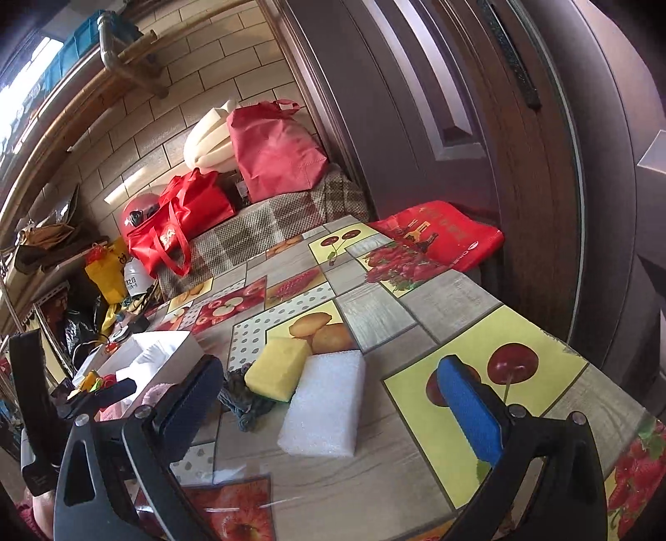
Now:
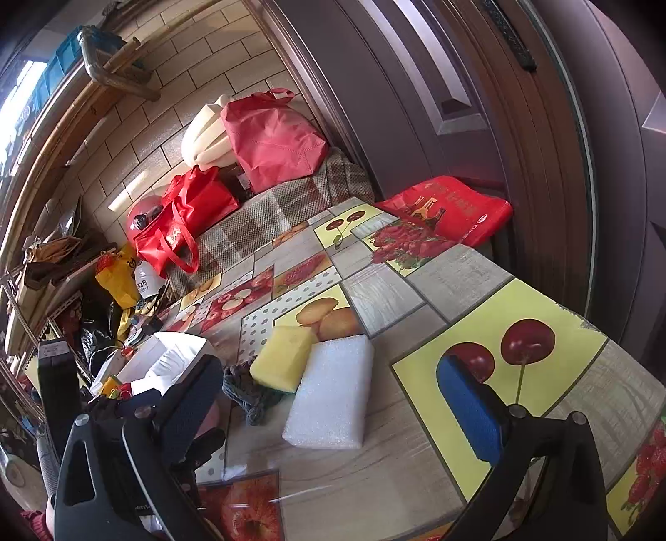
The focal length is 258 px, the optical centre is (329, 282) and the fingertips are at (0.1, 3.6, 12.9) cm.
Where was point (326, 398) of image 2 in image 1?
[321, 408]
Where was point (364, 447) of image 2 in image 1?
[356, 456]
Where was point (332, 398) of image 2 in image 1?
[327, 408]
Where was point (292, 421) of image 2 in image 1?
[286, 428]
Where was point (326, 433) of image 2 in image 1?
[320, 441]
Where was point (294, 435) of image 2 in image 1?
[287, 442]
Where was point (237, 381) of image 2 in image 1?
[231, 387]
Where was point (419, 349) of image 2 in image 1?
[410, 367]
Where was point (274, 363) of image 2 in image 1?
[269, 372]
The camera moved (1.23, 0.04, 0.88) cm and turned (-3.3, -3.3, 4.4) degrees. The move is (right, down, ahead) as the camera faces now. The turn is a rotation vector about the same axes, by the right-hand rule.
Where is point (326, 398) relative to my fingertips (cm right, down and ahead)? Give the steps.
In image 1: (321, 408)
Lens distortion: small
Without the rotation = (321, 408) rotated by (3.3, 3.3, -4.4) degrees = (345, 390)
Disparity in x = 345 − 326 = 19 px
Pixels from centre = 345 − 329 = 16 px
Depth = (focal length × move right − pixels from centre × move ahead) / disparity = (258 × 1.23 − 16 × 0.88) / 19 = (317.34 − 14.08) / 19 = 303.26 / 19 = 16.0 cm
Right of the camera ≈ -0.2 cm
Down from the camera ≈ 7.7 cm
From the fingertips = (right, down, depth) − fingertips = (-0.2, 7.7, 16.0) − (0.1, 3.6, 12.9) = (-0.3, 4.1, 3.1) cm
Is that point where the fingertips would close? no
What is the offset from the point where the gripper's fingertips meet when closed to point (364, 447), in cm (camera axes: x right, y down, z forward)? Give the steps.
In image 1: (356, 456)
Lens distortion: too large to triangulate
Estimated depth ≈ 13.5 cm
Right of the camera ≈ 2.1 cm
Down from the camera ≈ 10.2 cm
From the fingertips = (right, down, depth) − fingertips = (2.1, 10.2, 13.5) − (0.1, 3.6, 12.9) = (2.0, 6.6, 0.6) cm
Is that point where the fingertips would close? no
